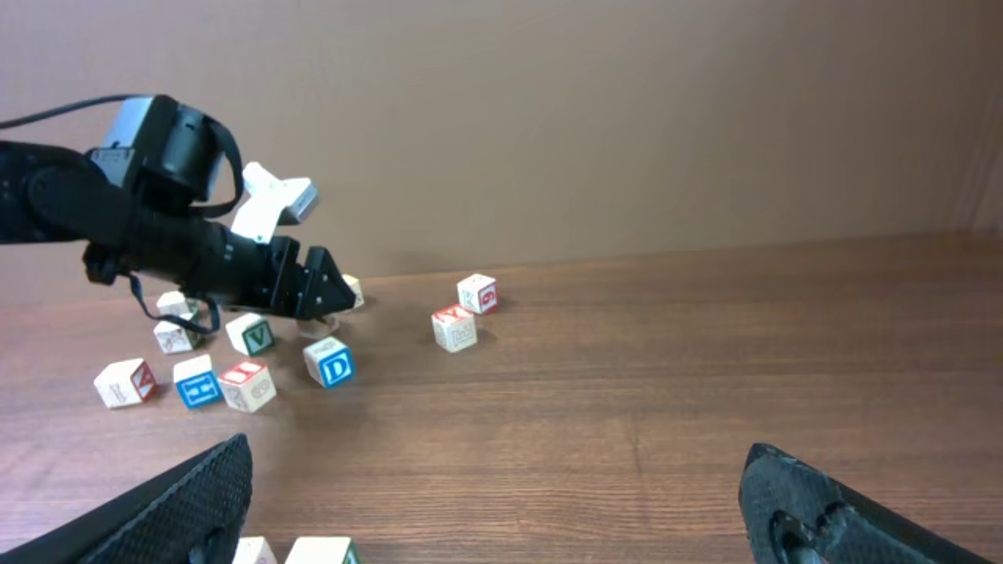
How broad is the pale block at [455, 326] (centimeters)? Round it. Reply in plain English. The real-world width of the pale block at [455, 326] is close to 4 centimeters.
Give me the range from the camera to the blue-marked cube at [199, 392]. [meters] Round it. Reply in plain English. The distance from the camera to the blue-marked cube at [199, 392] is 0.43 meters.
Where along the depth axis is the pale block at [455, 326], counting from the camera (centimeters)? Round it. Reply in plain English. Relative to the camera, the pale block at [455, 326] sits at a depth of 46 centimeters.
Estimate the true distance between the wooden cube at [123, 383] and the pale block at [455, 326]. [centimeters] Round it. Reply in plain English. The real-world distance between the wooden cube at [123, 383] and the pale block at [455, 326] is approximately 29 centimeters.
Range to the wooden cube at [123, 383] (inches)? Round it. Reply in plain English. Along the camera's viewing axis, the wooden cube at [123, 383] is 17 inches out.
